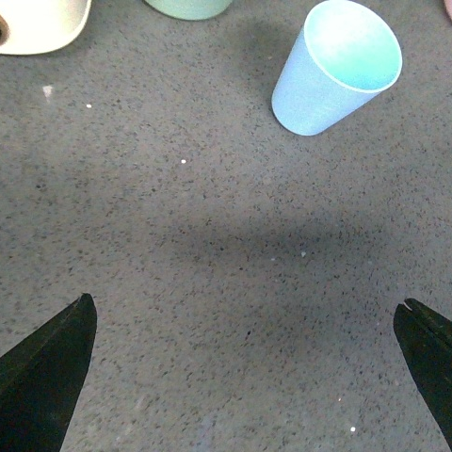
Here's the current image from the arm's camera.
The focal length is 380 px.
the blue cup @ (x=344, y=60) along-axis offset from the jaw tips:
10in
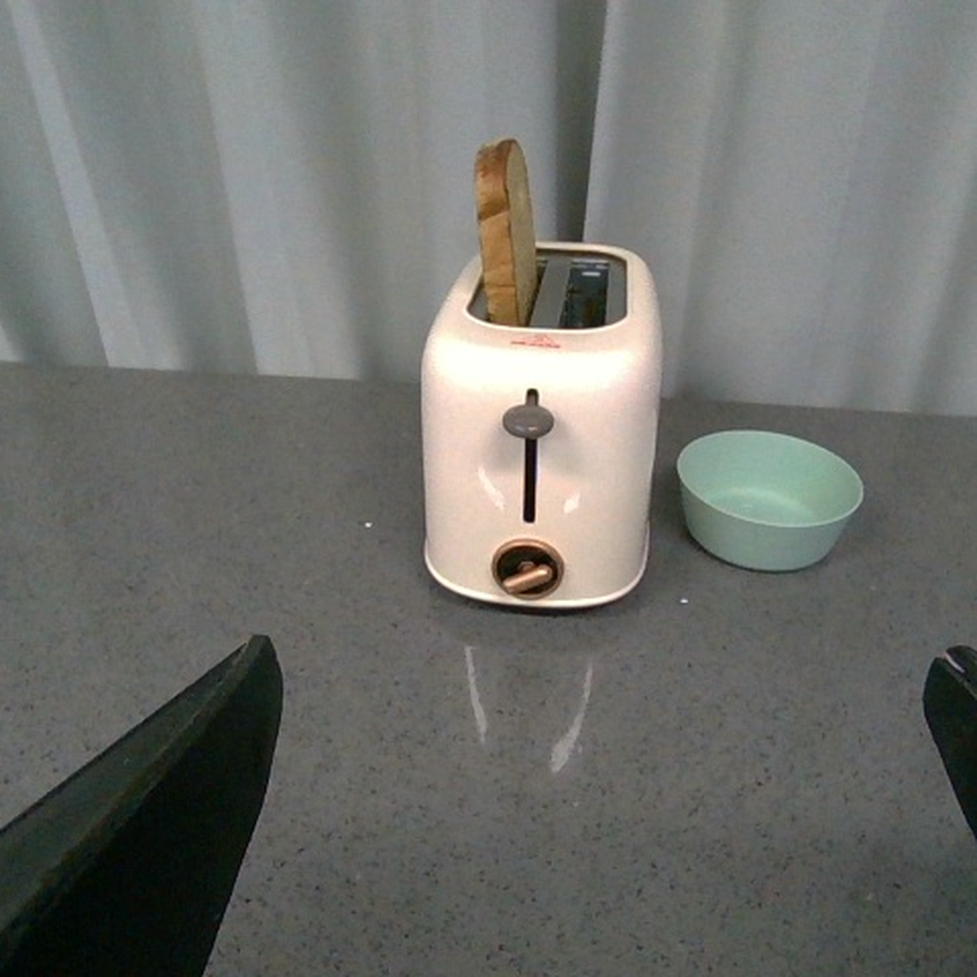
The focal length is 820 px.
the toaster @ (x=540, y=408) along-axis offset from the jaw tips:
11in
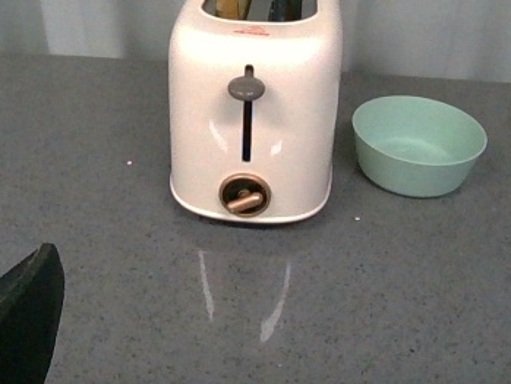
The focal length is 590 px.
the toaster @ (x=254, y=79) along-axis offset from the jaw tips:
11in
